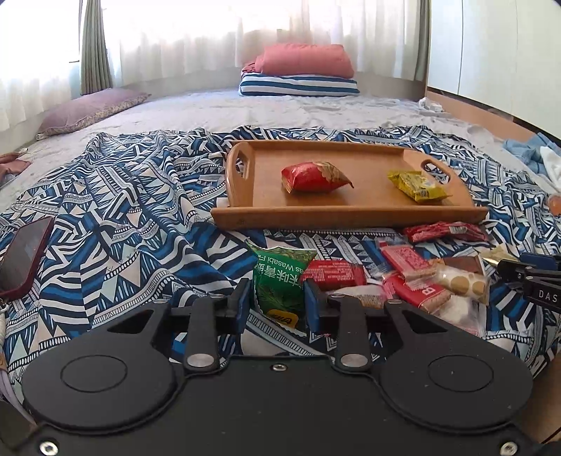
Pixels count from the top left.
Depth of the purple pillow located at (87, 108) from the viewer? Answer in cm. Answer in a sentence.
I'd estimate 99.4 cm.

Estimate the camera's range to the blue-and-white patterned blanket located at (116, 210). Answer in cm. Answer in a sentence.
I'd estimate 28.5 cm.

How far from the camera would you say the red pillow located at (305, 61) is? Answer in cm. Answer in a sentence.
I'd say 120.8 cm.

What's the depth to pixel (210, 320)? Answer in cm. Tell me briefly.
8.1 cm or so.

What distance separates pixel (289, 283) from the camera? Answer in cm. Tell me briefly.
Somewhere near 14.7 cm.

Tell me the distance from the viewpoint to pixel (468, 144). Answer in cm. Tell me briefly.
65.8 cm.

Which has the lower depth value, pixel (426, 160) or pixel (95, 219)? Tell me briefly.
Pixel (95, 219), by the look of it.

